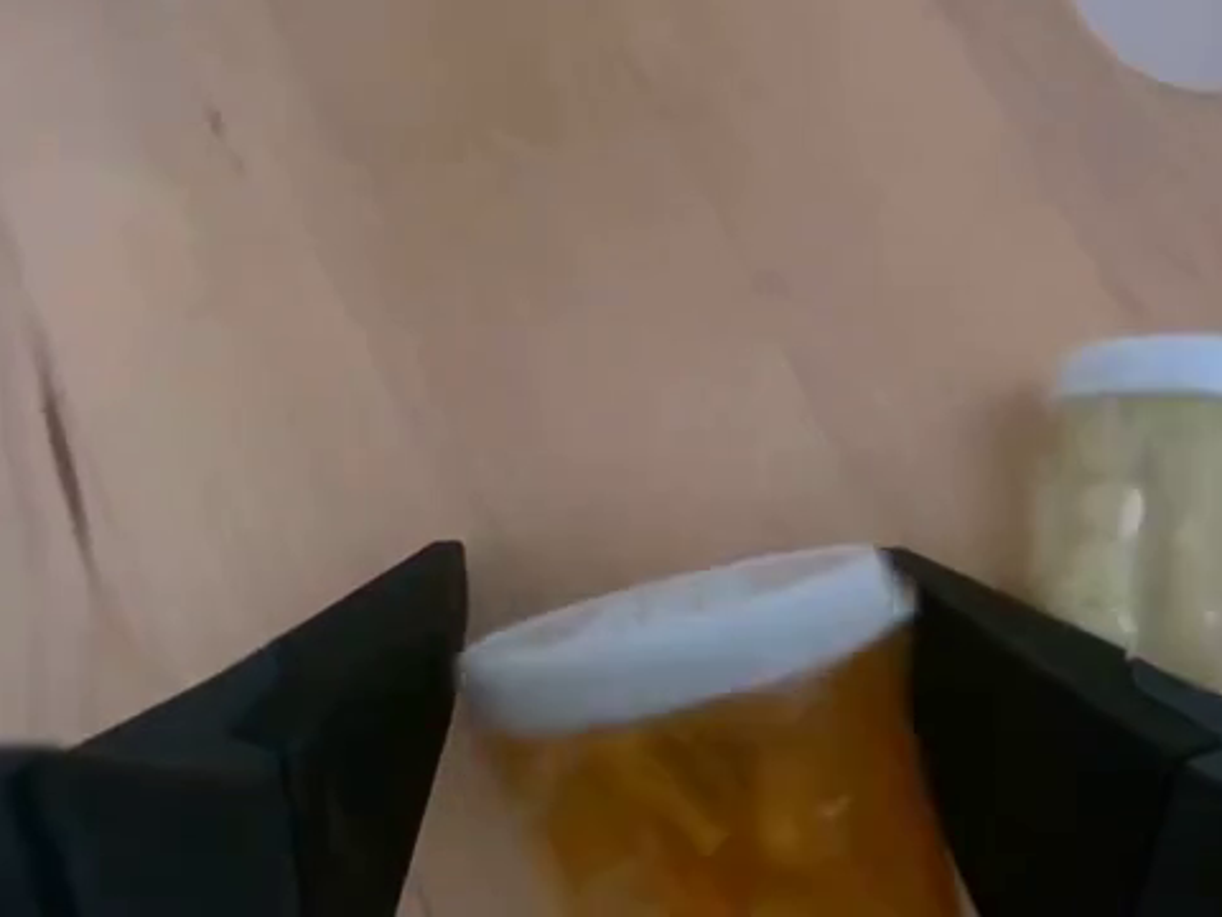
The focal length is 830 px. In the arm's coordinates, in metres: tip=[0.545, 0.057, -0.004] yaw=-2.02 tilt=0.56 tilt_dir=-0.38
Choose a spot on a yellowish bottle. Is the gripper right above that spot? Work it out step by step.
Yellowish bottle: pixel (1182, 510)
Spot straight below the gripper: (663, 597)
Gap right in the image ≈ 0.057 m
Gap up in the image ≈ 0.009 m
Image right, in the arm's axes = (cos(yaw), sin(yaw)) = (cos(-2.02), sin(-2.02)) = (-0.434, -0.901)
Image up, in the arm's axes = (-sin(yaw), cos(yaw)) = (0.901, -0.434)
Move = gap right · image right + gap up · image up = 0.057 · (-0.434, -0.901) + 0.009 · (0.901, -0.434) = (-0.017, -0.055) m
New position = tip + move = (0.545, 0.057) + (-0.017, -0.055) = (0.528, 0.002) m
Distance to move = √((-0.017)² + (-0.055)²) = 0.058 m
Lined up (within 0.02 m)? 0.058 ≥ 0.02, so no
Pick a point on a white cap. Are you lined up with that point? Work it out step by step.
White cap: pixel (691, 643)
Spot straight below the gripper: (663, 597)
Gap right in the image ≈ 0.002 m
Gap up in the image ≈ -0.006 m
Image right, in the arm's axes = (cos(yaw), sin(yaw)) = (cos(-2.02), sin(-2.02)) = (-0.434, -0.901)
Image up, in the arm's axes = (-sin(yaw), cos(yaw)) = (0.901, -0.434)
Move = gap right · image right + gap up · image up = 0.002 · (-0.434, -0.901) + (-0.006) · (0.901, -0.434) = (-0.006, 0.001) m
New position = tip + move = (0.545, 0.057) + (-0.006, 0.001) = (0.539, 0.058) m
Distance to move = √((-0.006)² + 0.001²) = 0.006 m
Lined up (within 0.02 m)? 0.006 < 0.02, so yes
